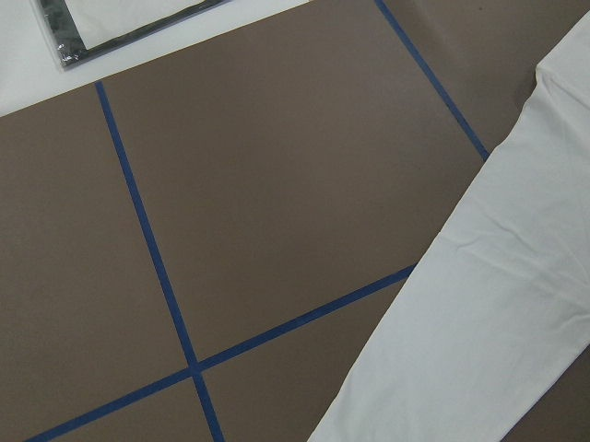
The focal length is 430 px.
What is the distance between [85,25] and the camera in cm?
74.1

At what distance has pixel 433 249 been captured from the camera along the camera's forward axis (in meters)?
0.472

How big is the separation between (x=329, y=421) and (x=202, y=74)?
44.8 centimetres

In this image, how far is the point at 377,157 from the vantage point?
0.516 m

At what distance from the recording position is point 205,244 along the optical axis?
48.6 cm

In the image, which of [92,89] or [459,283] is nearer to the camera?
[459,283]

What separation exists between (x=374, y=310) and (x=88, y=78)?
1.930 feet

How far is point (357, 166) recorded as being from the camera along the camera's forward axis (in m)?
0.513

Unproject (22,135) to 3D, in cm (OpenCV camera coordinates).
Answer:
(-35.0, -11.3, 54.7)

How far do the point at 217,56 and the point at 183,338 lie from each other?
14.55 inches

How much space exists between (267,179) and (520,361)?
33.2cm

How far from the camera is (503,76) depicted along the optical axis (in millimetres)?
550

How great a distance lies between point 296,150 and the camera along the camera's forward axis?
1.718 ft

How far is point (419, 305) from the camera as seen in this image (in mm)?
452

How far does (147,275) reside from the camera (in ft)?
1.560

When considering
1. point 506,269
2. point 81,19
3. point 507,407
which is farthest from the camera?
point 81,19

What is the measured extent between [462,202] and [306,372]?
257 millimetres

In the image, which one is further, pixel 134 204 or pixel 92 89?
pixel 92 89

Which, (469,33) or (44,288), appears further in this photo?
(469,33)

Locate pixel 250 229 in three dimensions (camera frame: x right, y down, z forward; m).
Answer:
(-0.052, 0.007, 0.490)

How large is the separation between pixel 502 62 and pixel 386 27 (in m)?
0.159

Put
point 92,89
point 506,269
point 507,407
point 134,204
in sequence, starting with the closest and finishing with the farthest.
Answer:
point 507,407, point 506,269, point 134,204, point 92,89

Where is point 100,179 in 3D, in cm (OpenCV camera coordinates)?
(-23.6, -5.4, 52.0)
